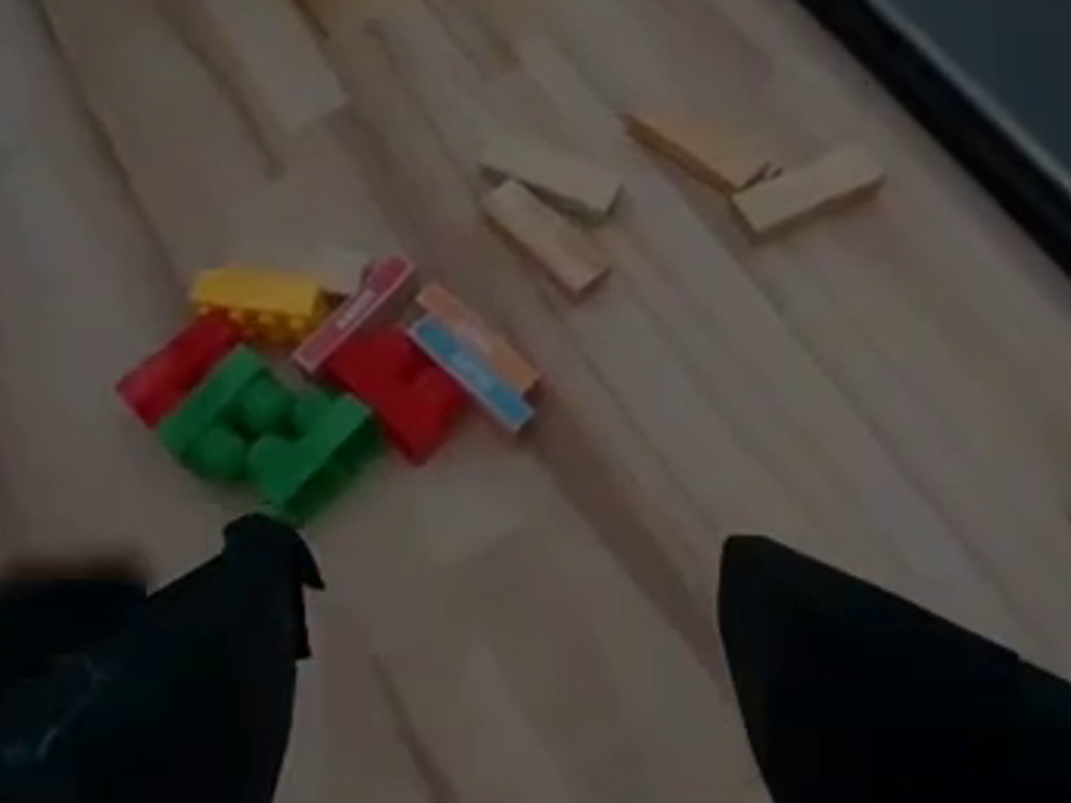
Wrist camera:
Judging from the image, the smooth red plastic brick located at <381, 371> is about 3in long.
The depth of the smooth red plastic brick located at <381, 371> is 19in.
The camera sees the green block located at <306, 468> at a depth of 19in.
